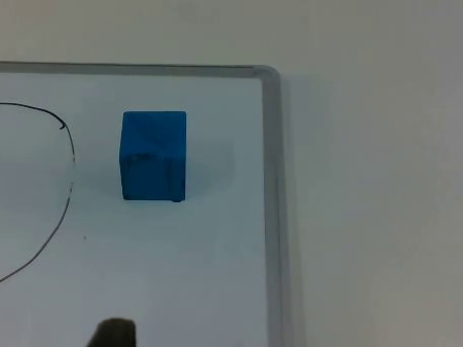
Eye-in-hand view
How far off is the blue cube from whoever took this picture, in centimeters? Return JSON.
Answer: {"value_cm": 45.4}
How much is the width of the blue cube, in centimeters? Return JSON.
Answer: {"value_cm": 4.8}
I'd like the real length of the blue cube, please. Give it in centimeters. Return JSON.
Answer: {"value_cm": 6.8}
